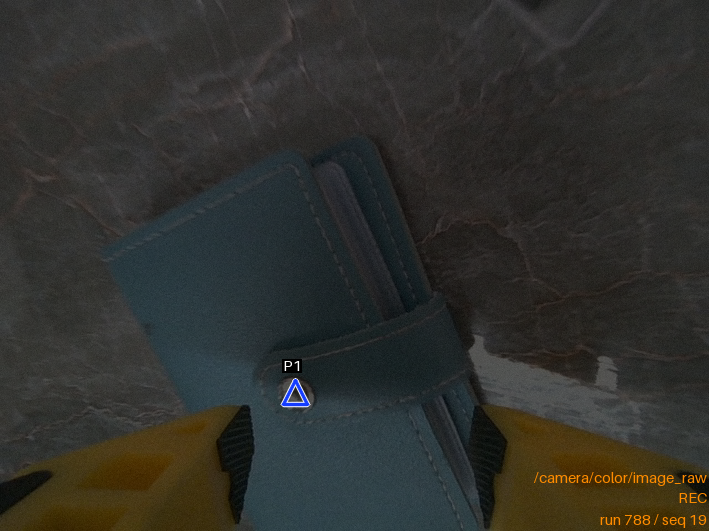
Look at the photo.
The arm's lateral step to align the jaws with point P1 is 0.6 inches to the left.
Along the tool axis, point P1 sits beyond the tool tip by 0.4 inches.
